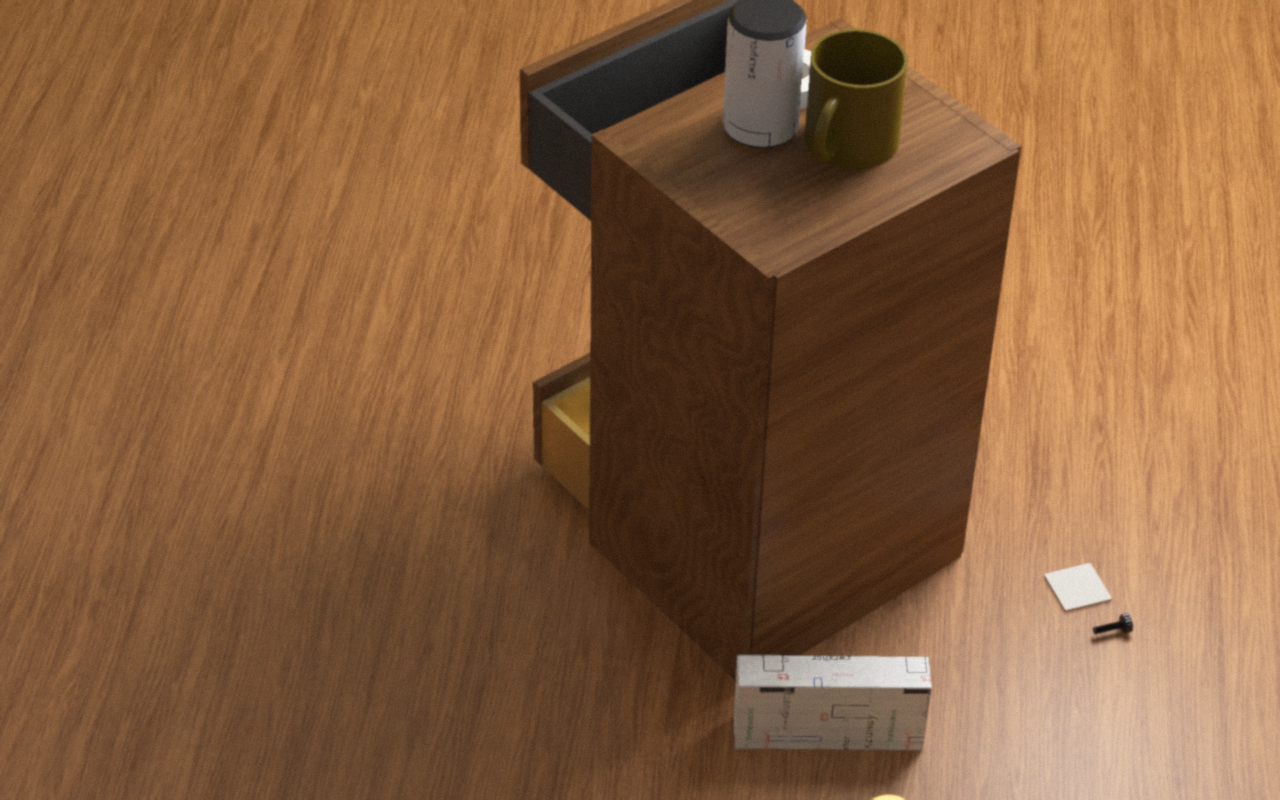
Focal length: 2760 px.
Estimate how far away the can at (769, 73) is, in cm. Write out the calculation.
Physical size ≈ 6.4 cm
Opposite edges: (726, 71), (801, 75)
Size in pixels = √((801 − 726)² + (75 − 71)²) = 75 px
Distance = focal length × physical size ÷ size in pixels = 2760 × 6.4 ÷ 75 = 235.5 cm
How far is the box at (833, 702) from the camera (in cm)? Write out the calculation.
Physical size ≈ 17.7 cm
Opposite edges: (735, 701), (929, 703)
Size in pixels = √((929 − 735)² + (703 − 701)²) = 194 px
Distance = focal length × physical size ÷ size in pixels = 2760 × 17.7 ÷ 194 = 251.8 cm
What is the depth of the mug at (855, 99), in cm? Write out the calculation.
Physical size ≈ 12.1 cm
Opposite edges: (850, 168), (861, 29)
Size in pixels = √((861 − 850)² + (168 − 29)²) = 139 px
Distance = focal length × physical size ÷ size in pixels = 2760 × 12.1 ÷ 139 = 240.3 cm
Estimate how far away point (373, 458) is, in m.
2.84
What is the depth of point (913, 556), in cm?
268.7
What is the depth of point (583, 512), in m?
2.79
